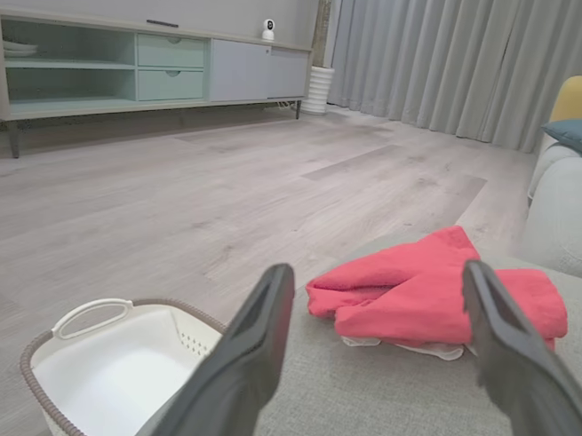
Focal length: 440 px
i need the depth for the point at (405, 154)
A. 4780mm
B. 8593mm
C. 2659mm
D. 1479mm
C. 2659mm

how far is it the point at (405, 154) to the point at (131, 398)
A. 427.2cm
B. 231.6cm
B. 231.6cm

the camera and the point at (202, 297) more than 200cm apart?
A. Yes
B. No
B. No

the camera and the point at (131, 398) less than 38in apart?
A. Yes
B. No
A. Yes

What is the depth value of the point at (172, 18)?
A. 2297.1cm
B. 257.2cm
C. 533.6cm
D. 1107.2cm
B. 257.2cm

